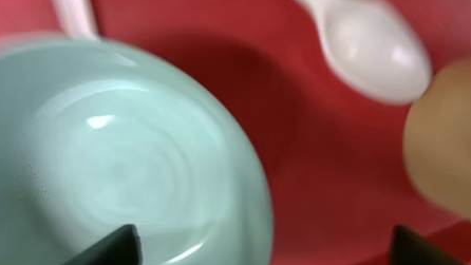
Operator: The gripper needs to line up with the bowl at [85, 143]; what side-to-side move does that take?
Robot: left by 7.5 centimetres
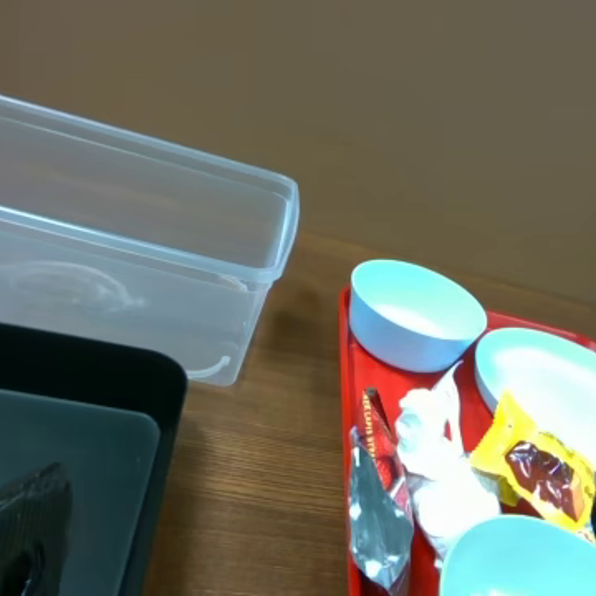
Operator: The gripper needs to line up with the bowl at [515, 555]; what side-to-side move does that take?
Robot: right by 9.2 centimetres
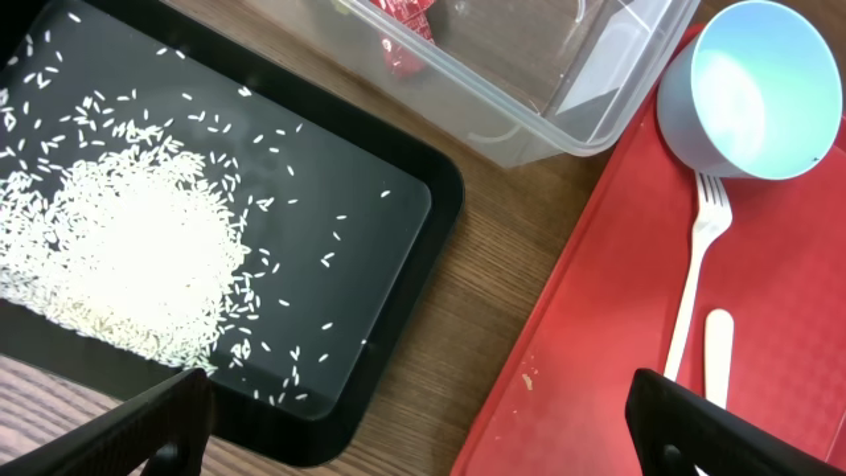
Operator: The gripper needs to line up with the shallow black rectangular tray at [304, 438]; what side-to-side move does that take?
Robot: left by 6.8 centimetres
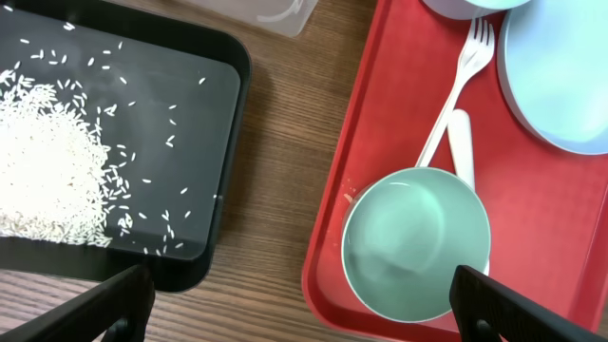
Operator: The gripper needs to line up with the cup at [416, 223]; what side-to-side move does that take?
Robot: right by 10.0 centimetres
